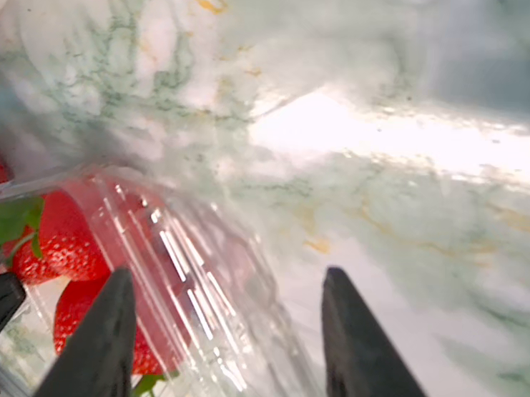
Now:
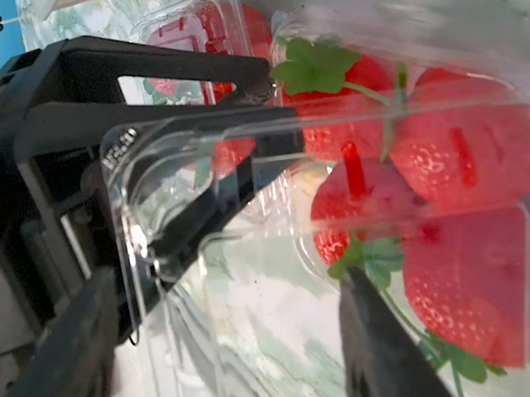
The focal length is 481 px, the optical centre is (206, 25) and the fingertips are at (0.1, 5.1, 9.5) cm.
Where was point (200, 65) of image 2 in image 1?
out of view
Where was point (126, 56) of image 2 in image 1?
out of view
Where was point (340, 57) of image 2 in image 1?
[21, 207]
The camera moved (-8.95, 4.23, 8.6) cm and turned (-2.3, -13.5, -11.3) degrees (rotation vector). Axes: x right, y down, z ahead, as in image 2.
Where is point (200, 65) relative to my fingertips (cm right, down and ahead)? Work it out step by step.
In image 1: out of view, so can't triangulate
Depth ≈ 18.5 cm
Right of the camera = (x − centre x) × depth ÷ focal length = (200 − 206) × 18.5 ÷ 481 = -0.2 cm
Down from the camera = (y − centre y) × depth ÷ focal length = (65 − 25) × 18.5 ÷ 481 = 1.5 cm
Offset = (right, down, depth) − fingertips = (-0.2, 1.5, 18.5) − (0.1, 5.1, 9.5) = (-0.3, -3.6, 9.0) cm
Between the fingers? no
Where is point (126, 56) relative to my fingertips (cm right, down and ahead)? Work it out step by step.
In image 1: out of view, so can't triangulate
Depth ≈ 18.2 cm
Right of the camera = (x − centre x) × depth ÷ focal length = (126 − 206) × 18.2 ÷ 481 = -3.0 cm
Down from the camera = (y − centre y) × depth ÷ focal length = (56 − 25) × 18.2 ÷ 481 = 1.2 cm
Offset = (right, down, depth) − fingertips = (-3.0, 1.2, 18.2) − (0.1, 5.1, 9.5) = (-3.1, -3.9, 8.7) cm
Between the fingers? no
